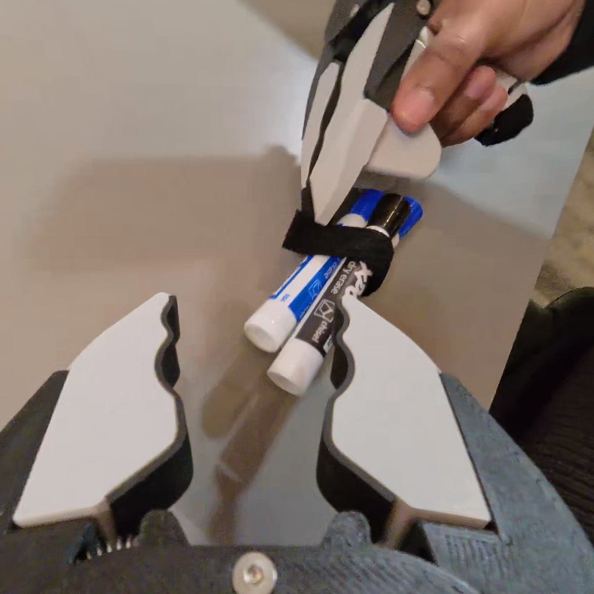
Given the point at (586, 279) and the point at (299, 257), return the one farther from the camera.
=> The point at (586, 279)
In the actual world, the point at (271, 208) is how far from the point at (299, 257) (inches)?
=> 1.4 inches
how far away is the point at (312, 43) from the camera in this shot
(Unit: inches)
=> 12.0 inches
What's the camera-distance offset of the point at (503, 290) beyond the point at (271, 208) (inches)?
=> 1.5 inches
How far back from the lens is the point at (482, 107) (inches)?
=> 8.6 inches
